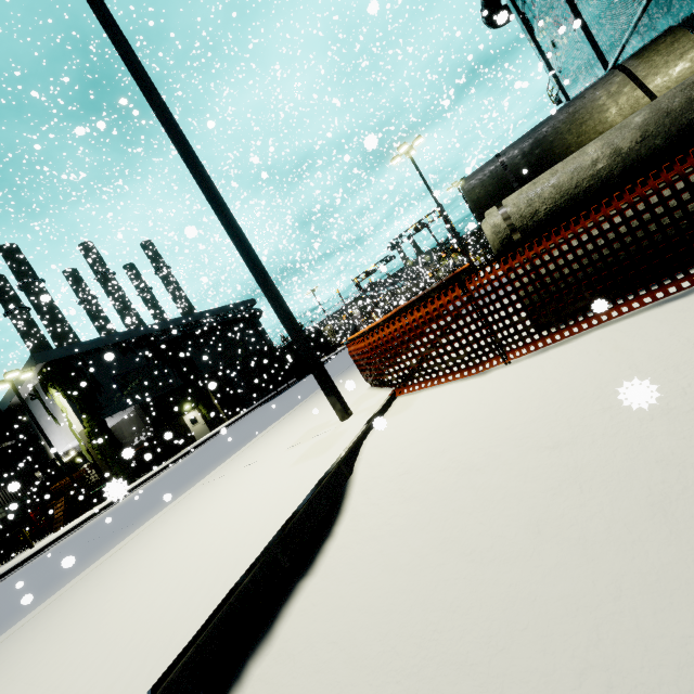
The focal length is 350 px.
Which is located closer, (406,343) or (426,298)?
(426,298)

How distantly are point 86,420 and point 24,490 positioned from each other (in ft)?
32.9

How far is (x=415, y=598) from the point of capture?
2184 millimetres

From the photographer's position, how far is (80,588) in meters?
5.13

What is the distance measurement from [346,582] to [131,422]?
32.3 m

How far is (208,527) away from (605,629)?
4.11 metres

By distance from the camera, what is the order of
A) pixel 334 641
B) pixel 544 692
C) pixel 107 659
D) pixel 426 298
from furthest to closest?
pixel 426 298 → pixel 107 659 → pixel 334 641 → pixel 544 692

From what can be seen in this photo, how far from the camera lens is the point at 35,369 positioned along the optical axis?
23125mm

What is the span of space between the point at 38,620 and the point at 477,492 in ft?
20.5

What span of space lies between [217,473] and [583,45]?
21.8m

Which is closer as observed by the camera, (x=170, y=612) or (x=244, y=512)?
(x=170, y=612)

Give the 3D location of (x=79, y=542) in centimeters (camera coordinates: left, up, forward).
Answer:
(959, -702, 1245)

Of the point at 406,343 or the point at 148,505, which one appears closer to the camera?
the point at 406,343

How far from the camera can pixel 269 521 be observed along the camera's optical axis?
3.40 metres

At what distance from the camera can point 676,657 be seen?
127cm

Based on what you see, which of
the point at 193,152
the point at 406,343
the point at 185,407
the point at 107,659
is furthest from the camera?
the point at 185,407

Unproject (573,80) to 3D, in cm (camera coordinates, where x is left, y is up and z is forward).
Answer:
(-1245, 1466, 1911)

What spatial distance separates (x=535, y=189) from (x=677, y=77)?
725 cm

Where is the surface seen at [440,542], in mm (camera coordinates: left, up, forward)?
(-669, -1396, 2475)

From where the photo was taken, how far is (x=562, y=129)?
917 cm

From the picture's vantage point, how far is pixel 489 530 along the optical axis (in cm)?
225

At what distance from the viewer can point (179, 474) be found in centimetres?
1515

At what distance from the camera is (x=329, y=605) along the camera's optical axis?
2557 millimetres
